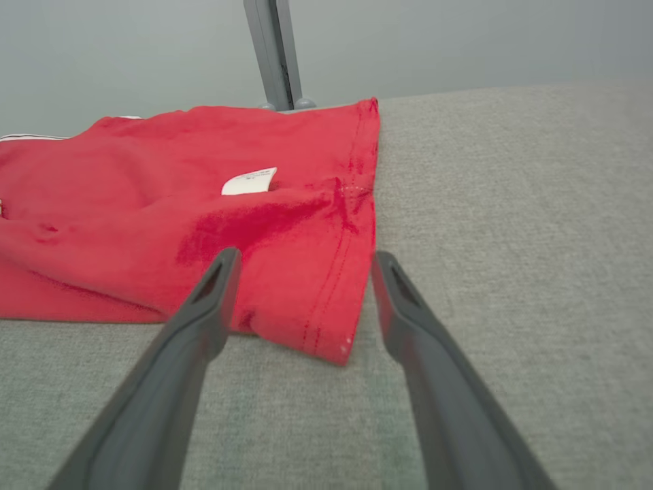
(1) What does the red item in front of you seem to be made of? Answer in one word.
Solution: Fabric
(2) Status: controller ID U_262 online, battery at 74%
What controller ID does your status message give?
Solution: The controller ID is U_262.
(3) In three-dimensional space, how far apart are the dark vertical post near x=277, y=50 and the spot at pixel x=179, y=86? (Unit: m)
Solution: Roughly 0.181 metres.
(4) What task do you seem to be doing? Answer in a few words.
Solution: Handling or folding a red garment
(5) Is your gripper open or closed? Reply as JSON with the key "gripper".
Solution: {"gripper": "open"}
